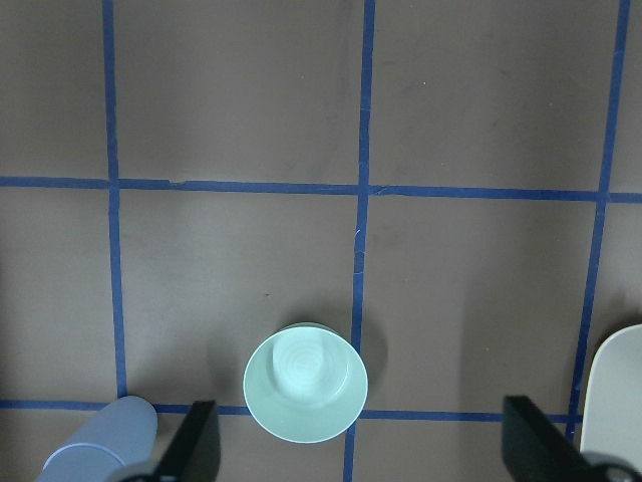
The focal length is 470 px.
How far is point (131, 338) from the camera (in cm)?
48.4
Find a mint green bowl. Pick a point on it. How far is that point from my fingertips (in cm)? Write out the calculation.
Where the fingertips would meet: pixel (357, 409), depth ≈ 16.0 cm
Mint green bowl: pixel (306, 377), depth ≈ 48.8 cm
Forward = object depth − fingertip depth = 48.8 − 16.0 = 32.8 cm
Right of the fingertips ≈ -2.9 cm
Down from the fingertips ≈ 8.5 cm
Distance = √(forward² + right² + down²) = √(32.8² + (-2.9)² + 8.5²) = 34.0 cm
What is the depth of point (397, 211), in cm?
46.1
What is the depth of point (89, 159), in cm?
45.3
